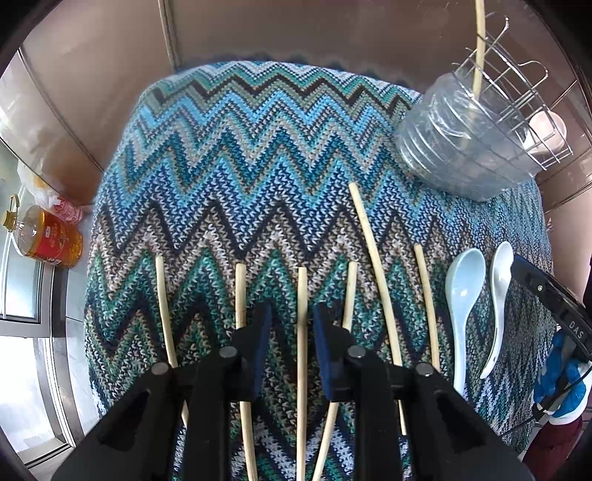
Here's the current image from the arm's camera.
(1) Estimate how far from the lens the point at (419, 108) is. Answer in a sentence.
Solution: Along the camera's viewing axis, the point at (419, 108) is 13.4cm out.
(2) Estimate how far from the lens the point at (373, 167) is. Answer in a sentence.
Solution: Along the camera's viewing axis, the point at (373, 167) is 16.7cm out.
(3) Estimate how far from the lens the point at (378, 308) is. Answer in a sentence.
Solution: Along the camera's viewing axis, the point at (378, 308) is 13.9cm out.
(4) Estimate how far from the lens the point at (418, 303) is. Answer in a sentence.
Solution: Along the camera's viewing axis, the point at (418, 303) is 14.3cm out.
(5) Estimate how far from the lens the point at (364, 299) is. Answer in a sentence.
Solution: Along the camera's viewing axis, the point at (364, 299) is 13.9cm out.
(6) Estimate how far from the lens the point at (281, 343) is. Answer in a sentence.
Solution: Along the camera's viewing axis, the point at (281, 343) is 12.6cm out.
